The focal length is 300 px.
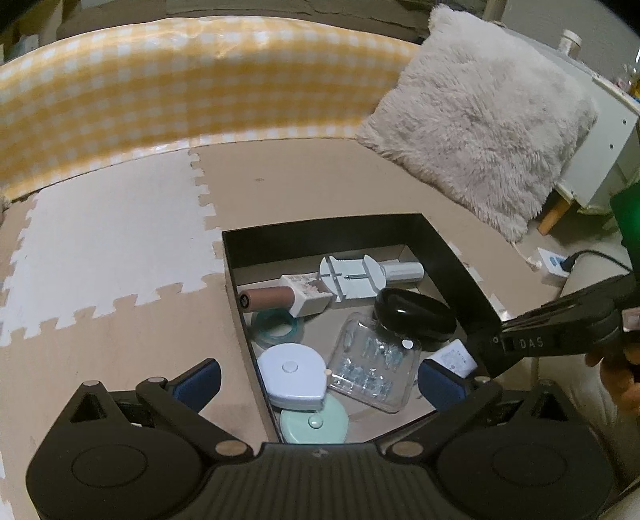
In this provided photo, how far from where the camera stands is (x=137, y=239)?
28.4cm

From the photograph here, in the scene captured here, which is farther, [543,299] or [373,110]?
[373,110]

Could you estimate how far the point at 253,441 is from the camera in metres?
0.192

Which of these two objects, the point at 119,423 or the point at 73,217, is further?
the point at 73,217

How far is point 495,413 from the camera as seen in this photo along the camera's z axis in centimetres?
8.0

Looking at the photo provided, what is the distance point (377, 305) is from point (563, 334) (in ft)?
0.499

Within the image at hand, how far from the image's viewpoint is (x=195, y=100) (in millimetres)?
350

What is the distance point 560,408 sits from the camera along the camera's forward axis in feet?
0.215

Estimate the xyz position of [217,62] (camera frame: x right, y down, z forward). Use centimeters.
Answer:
(-14.1, -31.7, 30.3)

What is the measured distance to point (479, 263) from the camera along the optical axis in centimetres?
36.9

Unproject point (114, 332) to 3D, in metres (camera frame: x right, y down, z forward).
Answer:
(-0.180, 0.035, 0.217)

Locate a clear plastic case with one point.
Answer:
[372,368]

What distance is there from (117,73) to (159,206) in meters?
0.209

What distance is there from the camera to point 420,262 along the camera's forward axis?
11.76 inches

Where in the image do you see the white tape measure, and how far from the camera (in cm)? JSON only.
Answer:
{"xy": [289, 376], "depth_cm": 19.9}

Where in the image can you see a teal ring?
(275,324)

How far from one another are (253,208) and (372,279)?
0.172 m

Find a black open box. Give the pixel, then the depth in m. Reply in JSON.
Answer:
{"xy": [320, 236], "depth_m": 0.262}

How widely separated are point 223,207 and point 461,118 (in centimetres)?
38.2

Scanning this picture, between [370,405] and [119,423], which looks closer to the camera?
[119,423]

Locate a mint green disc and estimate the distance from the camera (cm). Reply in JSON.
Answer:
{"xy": [313, 424], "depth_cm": 19.3}

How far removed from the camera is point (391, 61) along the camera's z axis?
1.329 feet

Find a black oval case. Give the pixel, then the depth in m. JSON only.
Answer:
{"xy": [416, 316], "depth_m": 0.236}
